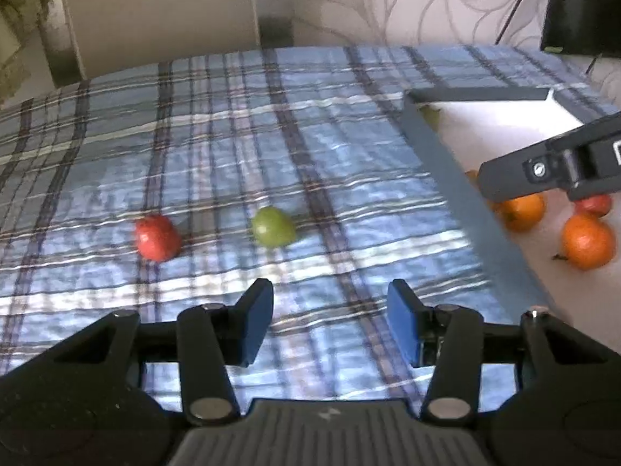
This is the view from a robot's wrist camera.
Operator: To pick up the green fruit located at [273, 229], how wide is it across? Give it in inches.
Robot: 1.0 inches
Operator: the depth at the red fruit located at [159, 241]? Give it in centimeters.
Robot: 23.8 centimeters
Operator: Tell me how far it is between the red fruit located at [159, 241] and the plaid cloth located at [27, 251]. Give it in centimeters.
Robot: 13.2 centimeters
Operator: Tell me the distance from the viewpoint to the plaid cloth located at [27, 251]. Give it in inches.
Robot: 9.9 inches
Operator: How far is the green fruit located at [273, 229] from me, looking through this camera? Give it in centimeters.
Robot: 24.9 centimeters
